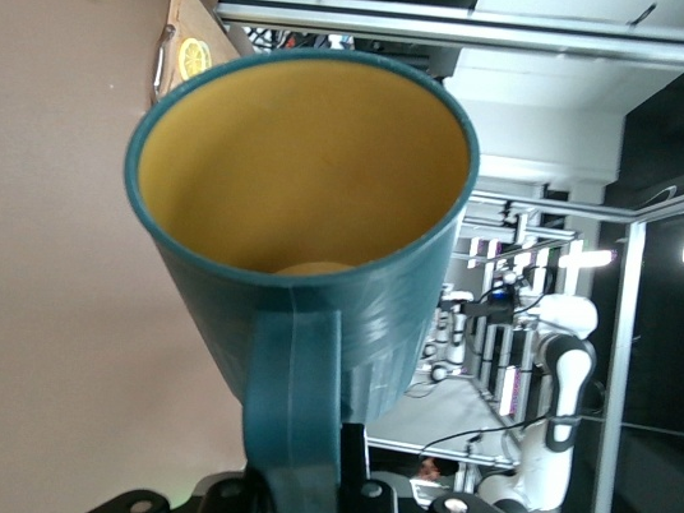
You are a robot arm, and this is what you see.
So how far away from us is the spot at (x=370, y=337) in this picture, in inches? 4.3 in
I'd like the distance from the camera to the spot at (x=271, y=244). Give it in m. 0.178 m
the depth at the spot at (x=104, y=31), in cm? 51.1 cm
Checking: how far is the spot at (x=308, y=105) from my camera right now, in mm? 146 mm
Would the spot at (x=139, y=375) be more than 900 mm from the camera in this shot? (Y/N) N
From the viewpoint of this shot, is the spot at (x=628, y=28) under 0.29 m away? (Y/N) N
